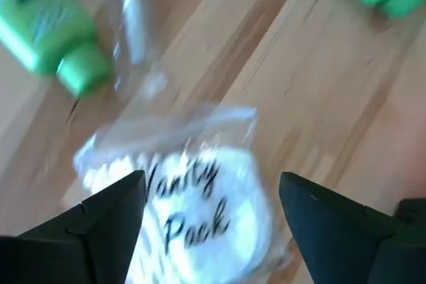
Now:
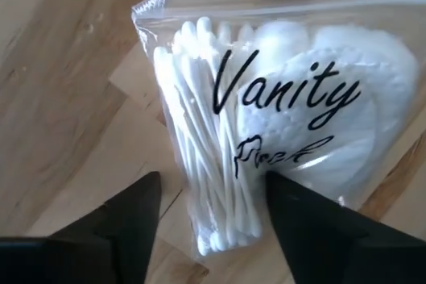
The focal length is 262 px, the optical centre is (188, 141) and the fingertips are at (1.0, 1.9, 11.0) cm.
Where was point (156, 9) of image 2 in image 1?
[88, 152]
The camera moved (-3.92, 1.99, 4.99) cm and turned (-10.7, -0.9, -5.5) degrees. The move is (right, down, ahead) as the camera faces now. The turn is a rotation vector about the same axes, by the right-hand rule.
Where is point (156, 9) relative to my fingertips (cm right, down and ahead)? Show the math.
In image 1: (88, 152)
Lens distortion: small
Corrected for the turn = (88, 152) rotated by (10.7, 0.9, 5.5) degrees = (93, 93)
Disparity in y = 93 − 9 = 84 px
Pixels from centre = 93 − 141 = -48 px
Depth = (focal length × move down − pixels from centre × move ahead) ÷ disparity = (262 × 1.99 − (-48) × 4.99) ÷ 84 = (521.38 − (-239.52)) ÷ 84 = 760.9 ÷ 84 = 9.1 cm
Right of the camera = (x − centre x) × depth ÷ focal length = (156 − 188) × 9.1 ÷ 262 = -1.1 cm
Down from the camera = (y − centre y) × depth ÷ focal length = (9 − 141) × 9.1 ÷ 262 = -4.6 cm
From the fingertips = (right, down, depth) − fingertips = (-1.1, -4.6, 9.1) − (1.0, 1.9, 11.0) = (-2.1, -6.5, -1.9) cm
If I closed now, would that point be between the fingertips? no
